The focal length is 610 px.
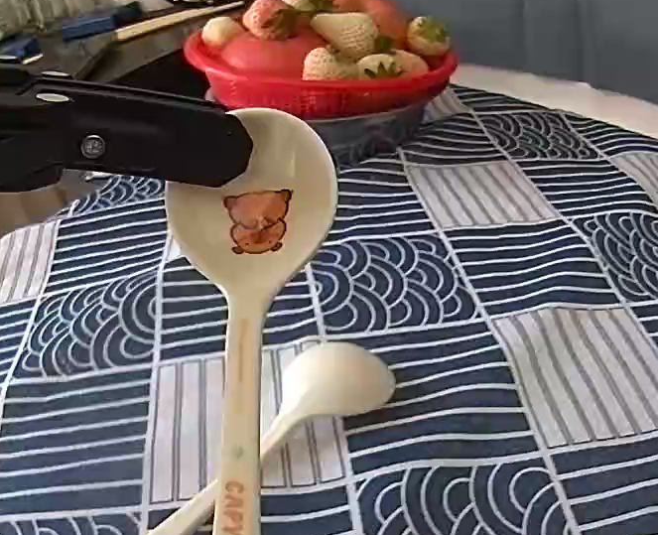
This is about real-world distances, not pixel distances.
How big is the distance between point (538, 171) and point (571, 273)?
11.7 cm

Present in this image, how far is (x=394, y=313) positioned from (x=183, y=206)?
0.472ft

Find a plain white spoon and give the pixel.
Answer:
(290, 411)

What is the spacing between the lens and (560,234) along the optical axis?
31.3 centimetres

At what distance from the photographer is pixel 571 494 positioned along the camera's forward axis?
18.8 centimetres

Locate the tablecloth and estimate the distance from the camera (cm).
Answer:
(569, 400), 22.3 cm

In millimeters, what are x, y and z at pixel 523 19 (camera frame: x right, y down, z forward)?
(182, -234, 511)

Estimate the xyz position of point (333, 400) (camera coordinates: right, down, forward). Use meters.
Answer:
(0.002, 0.049, 0.224)

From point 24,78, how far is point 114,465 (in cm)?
14.7

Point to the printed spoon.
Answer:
(257, 231)

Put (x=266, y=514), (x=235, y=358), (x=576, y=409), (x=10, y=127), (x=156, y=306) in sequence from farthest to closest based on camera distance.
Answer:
(x=156, y=306) > (x=576, y=409) > (x=266, y=514) > (x=235, y=358) > (x=10, y=127)

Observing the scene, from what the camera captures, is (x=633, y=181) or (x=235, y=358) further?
(x=633, y=181)

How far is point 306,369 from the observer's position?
0.772 feet

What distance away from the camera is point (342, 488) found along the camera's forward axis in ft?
0.647

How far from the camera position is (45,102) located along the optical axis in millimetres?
111

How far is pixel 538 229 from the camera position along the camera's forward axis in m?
0.321

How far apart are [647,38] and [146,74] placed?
0.409m

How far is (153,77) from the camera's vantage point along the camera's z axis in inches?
17.92

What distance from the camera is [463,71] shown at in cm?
56.0

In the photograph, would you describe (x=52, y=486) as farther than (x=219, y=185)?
Yes
